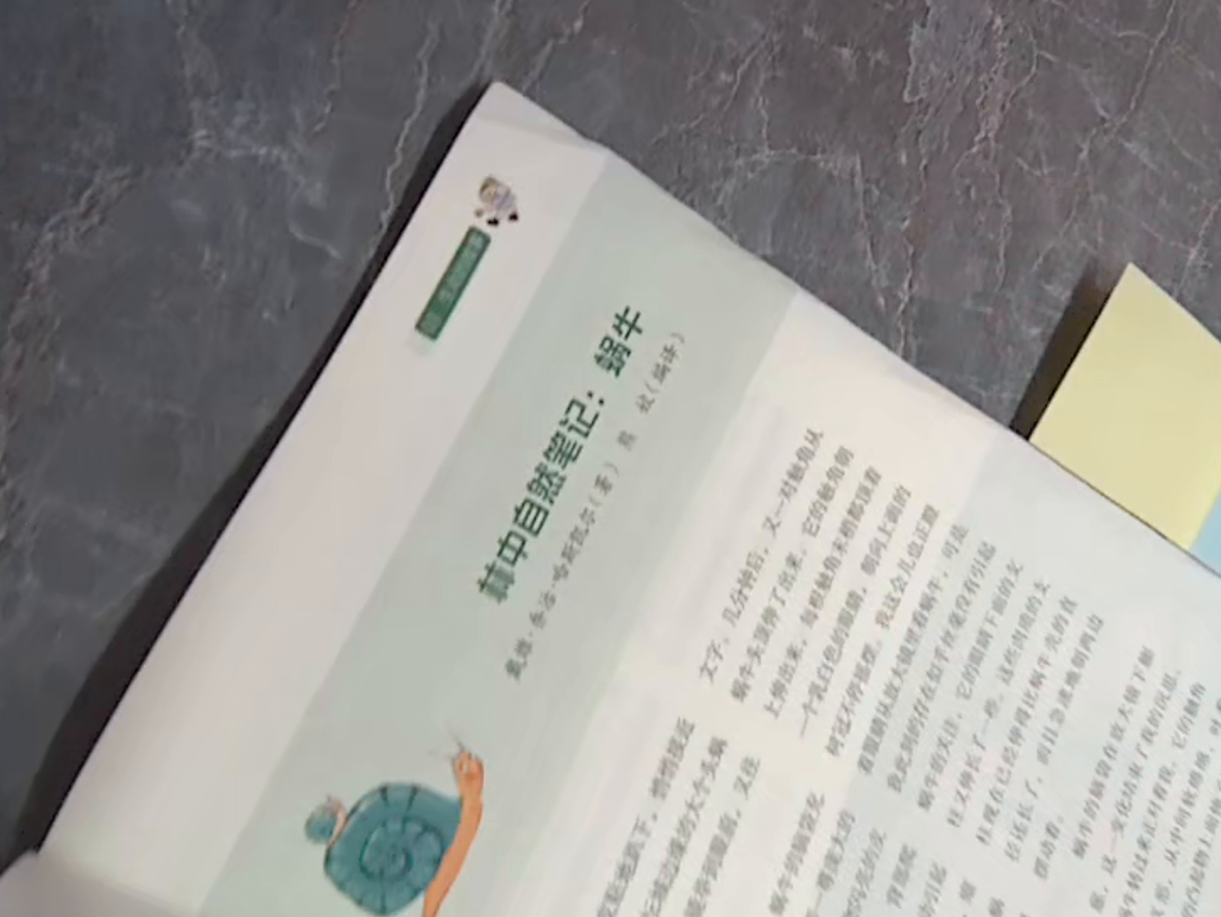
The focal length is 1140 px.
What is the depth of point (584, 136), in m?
0.260
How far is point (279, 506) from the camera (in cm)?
23.0
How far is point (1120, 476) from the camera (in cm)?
28.8
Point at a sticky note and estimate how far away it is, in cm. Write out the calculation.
Position in the image: (1145, 423)
Opposite edges: (1102, 492), (1207, 332)
Apparent size = √((1207 - 1102)² + (492 - 332)²) = 191 px
Real size ≈ 5.2 cm
Depth = focal length × real size / apparent size = 1140 × 5.2 / 191 = 31.0 cm
